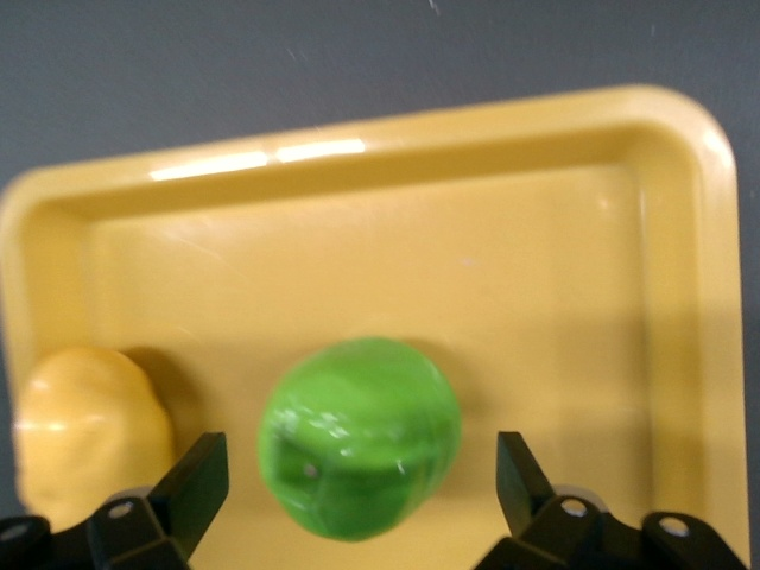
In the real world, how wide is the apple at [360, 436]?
7.6 cm

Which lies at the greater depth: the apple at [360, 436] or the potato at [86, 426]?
the potato

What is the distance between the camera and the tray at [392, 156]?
19.6 cm

